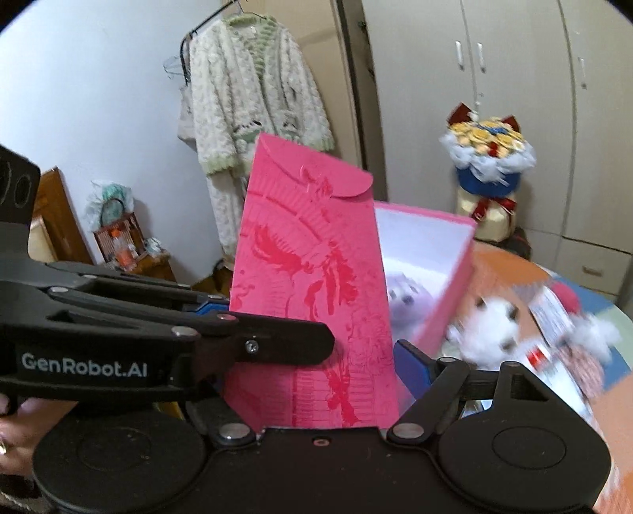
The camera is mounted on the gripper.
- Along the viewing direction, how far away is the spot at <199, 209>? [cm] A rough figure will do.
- 154 cm
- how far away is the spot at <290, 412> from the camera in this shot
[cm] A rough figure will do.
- 11 cm
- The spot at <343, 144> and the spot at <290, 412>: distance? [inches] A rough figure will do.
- 51 in
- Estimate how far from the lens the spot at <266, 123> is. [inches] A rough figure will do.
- 38 in
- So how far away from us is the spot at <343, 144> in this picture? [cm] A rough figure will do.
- 121 cm
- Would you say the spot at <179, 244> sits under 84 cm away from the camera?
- No
